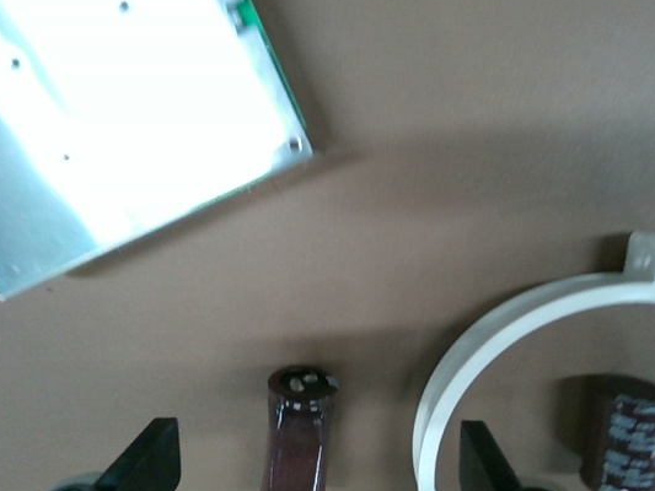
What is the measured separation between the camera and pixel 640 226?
192mm

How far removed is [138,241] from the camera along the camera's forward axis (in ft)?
0.693

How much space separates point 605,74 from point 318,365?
169 mm

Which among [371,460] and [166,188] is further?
[371,460]

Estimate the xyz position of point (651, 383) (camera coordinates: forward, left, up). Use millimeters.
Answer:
(193, -139, -59)

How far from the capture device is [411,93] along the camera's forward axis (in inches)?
7.53

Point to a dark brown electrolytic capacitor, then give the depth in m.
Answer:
(301,446), 0.193 m

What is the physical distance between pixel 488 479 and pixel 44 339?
20.4 centimetres

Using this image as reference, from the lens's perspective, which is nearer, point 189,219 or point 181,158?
point 181,158

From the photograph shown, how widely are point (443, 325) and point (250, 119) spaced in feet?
0.388

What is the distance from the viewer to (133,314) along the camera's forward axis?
21.7 centimetres

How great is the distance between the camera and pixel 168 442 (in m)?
0.144

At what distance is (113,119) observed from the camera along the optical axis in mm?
164

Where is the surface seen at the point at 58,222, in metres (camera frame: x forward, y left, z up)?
(0.172, 0.095, 0.008)

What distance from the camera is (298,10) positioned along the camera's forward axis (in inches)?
7.45

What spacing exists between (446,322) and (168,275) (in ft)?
0.407

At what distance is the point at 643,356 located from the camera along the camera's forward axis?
0.202 meters

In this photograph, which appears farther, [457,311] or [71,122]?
[457,311]
